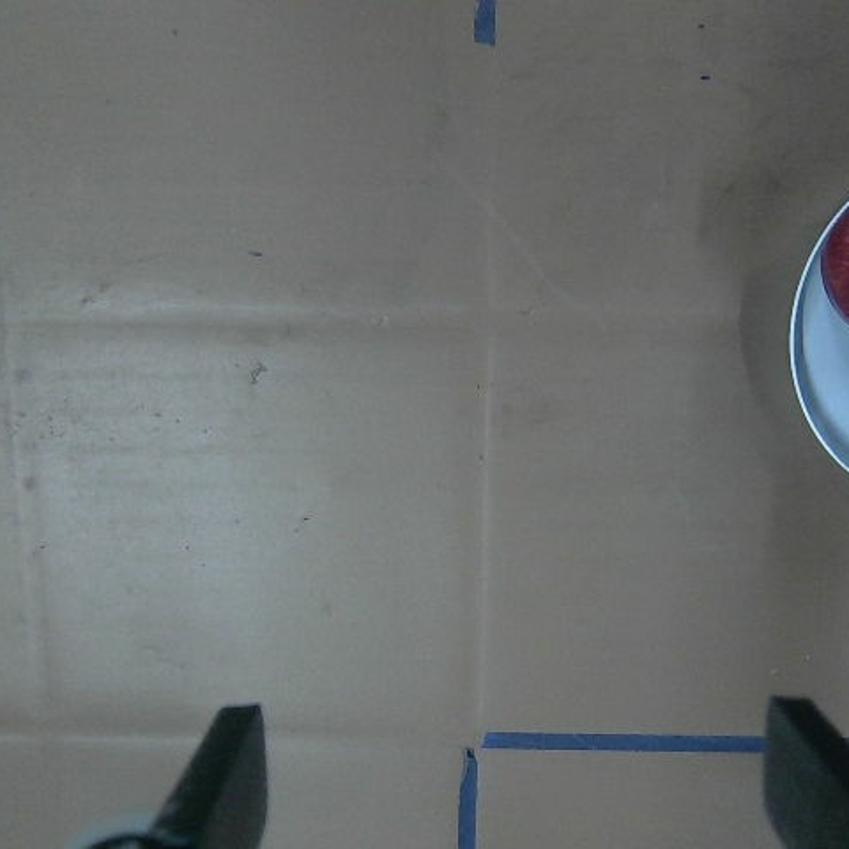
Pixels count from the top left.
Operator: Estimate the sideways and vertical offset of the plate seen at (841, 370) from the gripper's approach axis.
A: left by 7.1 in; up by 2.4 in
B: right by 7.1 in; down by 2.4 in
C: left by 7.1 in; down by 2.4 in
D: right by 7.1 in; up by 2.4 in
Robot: D
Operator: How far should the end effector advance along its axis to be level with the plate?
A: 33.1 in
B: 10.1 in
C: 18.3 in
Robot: B
